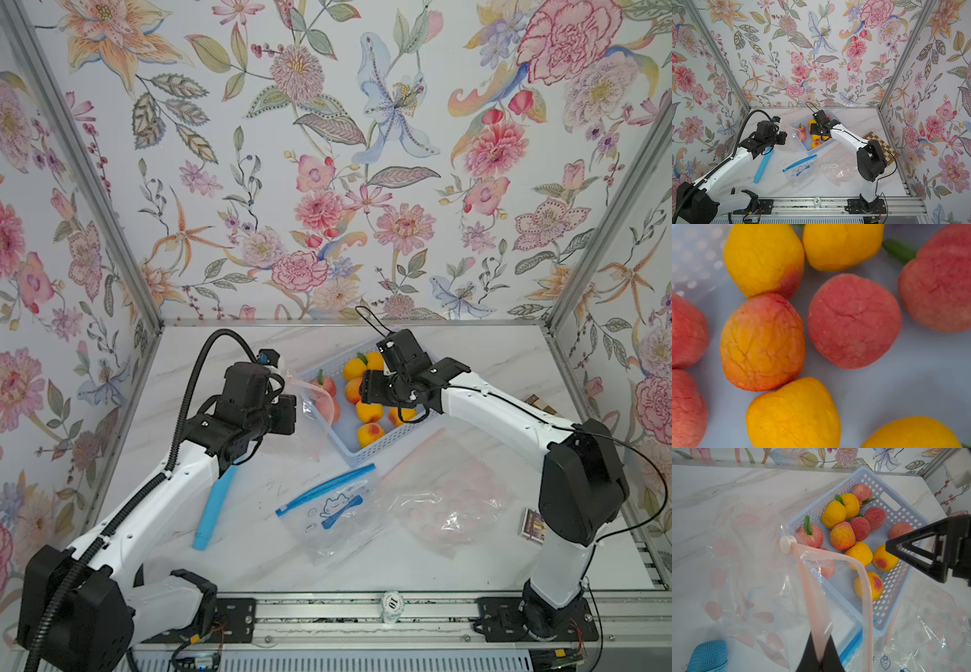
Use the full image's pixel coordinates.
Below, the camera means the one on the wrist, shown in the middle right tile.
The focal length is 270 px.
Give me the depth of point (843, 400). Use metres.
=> About 0.218 metres from the camera.
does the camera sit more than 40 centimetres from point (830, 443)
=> no
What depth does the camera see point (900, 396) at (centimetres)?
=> 21.5 centimetres or so.
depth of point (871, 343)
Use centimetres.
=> The depth is 18.1 centimetres.
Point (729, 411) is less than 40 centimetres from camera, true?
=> yes
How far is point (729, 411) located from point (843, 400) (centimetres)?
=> Roughly 9.6 centimetres.
